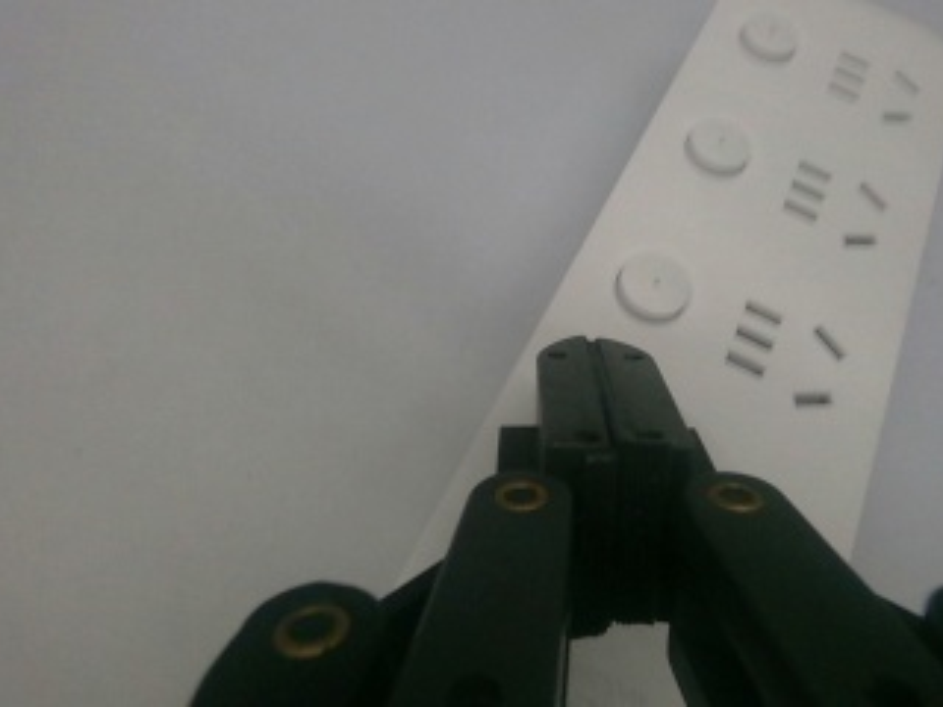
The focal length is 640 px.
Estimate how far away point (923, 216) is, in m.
0.149
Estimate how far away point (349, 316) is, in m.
0.152
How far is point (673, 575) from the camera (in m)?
0.074
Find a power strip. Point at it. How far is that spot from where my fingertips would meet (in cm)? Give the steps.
Where the fingertips would meet: pixel (568, 390), depth ≈ 11.2 cm
Power strip: pixel (741, 272), depth ≈ 13.6 cm
Forward = object depth − fingertip depth = 13.6 − 11.2 = 2.4 cm
Right of the fingertips ≈ 3.9 cm
Down from the fingertips ≈ -2.4 cm
Distance = √(forward² + right² + down²) = √(2.4² + 3.9² + (-2.4)²) = 5.2 cm
